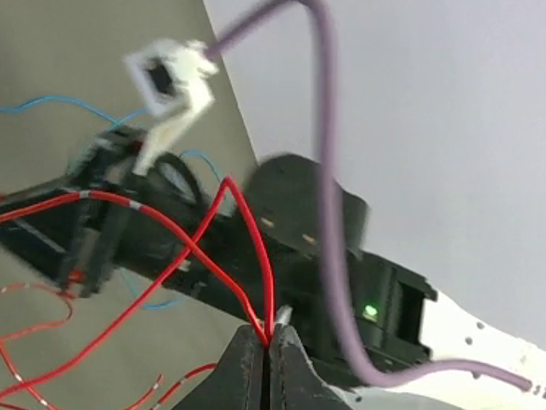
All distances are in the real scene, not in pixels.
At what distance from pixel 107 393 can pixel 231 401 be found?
0.498 m

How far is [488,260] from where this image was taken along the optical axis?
30.33 inches

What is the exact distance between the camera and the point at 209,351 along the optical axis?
0.675 m

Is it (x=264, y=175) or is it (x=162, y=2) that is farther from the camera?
(x=162, y=2)

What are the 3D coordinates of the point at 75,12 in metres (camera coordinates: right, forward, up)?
(-0.192, 0.573, 0.186)

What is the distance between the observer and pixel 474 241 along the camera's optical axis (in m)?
0.767

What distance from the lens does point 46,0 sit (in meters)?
0.545

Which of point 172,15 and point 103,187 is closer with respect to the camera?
point 103,187

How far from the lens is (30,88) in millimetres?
514

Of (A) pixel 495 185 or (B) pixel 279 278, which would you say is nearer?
(B) pixel 279 278

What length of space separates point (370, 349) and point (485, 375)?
9.3cm

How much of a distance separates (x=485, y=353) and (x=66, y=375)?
1.172 ft

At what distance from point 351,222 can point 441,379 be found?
0.456 ft

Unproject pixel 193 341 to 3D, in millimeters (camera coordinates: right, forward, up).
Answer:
(-93, 654, -159)

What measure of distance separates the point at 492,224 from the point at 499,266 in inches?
2.56

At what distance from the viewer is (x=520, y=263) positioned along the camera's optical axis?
2.465ft

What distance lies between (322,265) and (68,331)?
1.046 feet

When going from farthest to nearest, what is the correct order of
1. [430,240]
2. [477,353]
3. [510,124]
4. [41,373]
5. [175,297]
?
[430,240], [510,124], [175,297], [41,373], [477,353]

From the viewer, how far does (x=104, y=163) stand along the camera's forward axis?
327mm

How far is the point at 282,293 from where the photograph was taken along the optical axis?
0.320 m

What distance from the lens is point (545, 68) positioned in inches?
25.53

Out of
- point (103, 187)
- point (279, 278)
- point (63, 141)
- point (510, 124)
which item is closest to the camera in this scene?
point (279, 278)

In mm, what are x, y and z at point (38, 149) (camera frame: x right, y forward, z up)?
(-209, 513, 49)
